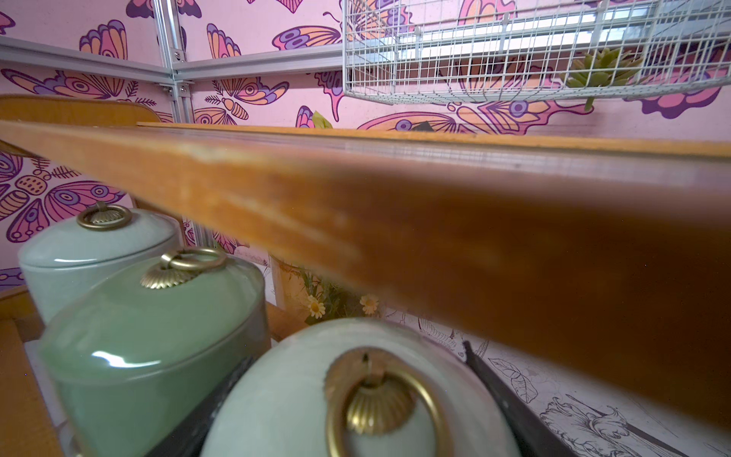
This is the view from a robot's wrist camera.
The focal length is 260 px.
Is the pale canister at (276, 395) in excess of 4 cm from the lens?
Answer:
yes
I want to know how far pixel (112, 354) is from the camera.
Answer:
Depth: 8.4 cm.
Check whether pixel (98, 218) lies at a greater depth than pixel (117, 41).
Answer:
no
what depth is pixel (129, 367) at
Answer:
8.3 cm or so.
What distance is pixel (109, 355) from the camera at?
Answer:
Close to 8.5 cm.
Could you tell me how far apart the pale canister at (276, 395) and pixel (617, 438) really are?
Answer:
That's roughly 41.6 cm.
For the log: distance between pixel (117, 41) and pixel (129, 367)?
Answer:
About 68.5 cm.
